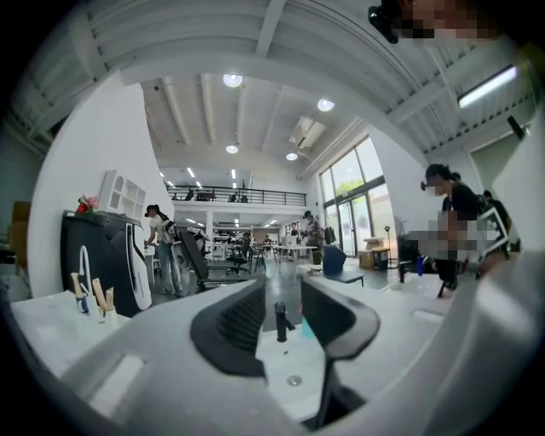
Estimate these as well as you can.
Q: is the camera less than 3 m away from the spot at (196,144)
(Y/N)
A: N.
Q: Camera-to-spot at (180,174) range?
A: Around 6.15 m.
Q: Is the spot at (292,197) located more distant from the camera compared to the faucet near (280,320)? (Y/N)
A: Y.
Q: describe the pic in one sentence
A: A fisheye view past a gripper into a bright, white-walled workspace with people, tables, chairs, tall windows and an upper level with a railing.
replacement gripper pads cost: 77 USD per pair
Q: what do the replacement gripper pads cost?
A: 77 USD per pair
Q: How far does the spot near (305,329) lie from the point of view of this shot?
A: Around 0.44 m.
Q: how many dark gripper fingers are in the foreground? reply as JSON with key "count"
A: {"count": 2}
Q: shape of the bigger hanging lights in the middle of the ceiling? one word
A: Round
